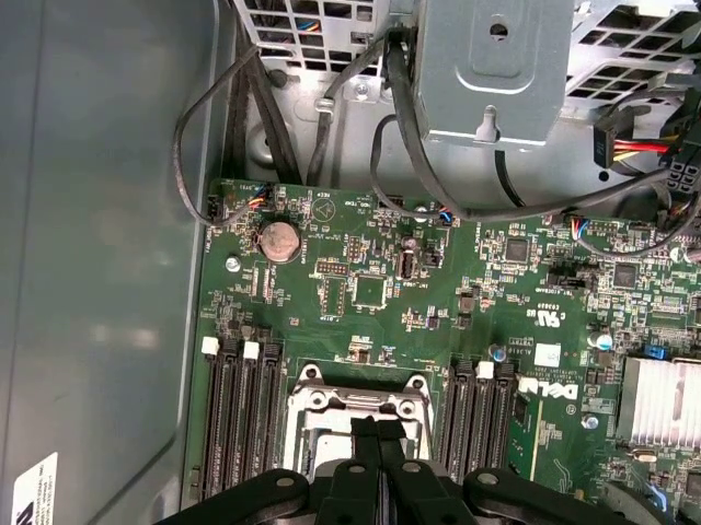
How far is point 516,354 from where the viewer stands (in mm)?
227

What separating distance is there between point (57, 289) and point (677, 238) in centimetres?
27.4

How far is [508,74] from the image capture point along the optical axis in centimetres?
14.2

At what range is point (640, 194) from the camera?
0.782 ft

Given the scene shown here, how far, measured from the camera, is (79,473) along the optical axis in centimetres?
13.9

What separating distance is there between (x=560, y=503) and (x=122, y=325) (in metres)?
0.148

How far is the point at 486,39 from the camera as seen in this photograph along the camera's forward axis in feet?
0.464

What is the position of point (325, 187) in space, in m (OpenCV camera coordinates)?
(-0.013, -0.042, 0.226)

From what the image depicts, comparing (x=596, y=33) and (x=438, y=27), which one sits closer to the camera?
(x=438, y=27)

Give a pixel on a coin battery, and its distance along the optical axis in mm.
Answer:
(277,240), 220 mm

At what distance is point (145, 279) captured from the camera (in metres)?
0.172

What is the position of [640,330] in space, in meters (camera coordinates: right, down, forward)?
(0.152, 0.033, 0.225)

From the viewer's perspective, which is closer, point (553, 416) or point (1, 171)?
point (1, 171)

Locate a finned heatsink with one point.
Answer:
(659, 401)

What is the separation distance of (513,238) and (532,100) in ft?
0.315

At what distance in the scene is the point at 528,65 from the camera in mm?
141

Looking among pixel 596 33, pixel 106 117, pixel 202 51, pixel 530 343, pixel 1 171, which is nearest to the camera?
pixel 1 171

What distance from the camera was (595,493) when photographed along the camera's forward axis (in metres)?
0.226

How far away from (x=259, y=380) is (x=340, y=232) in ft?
0.287
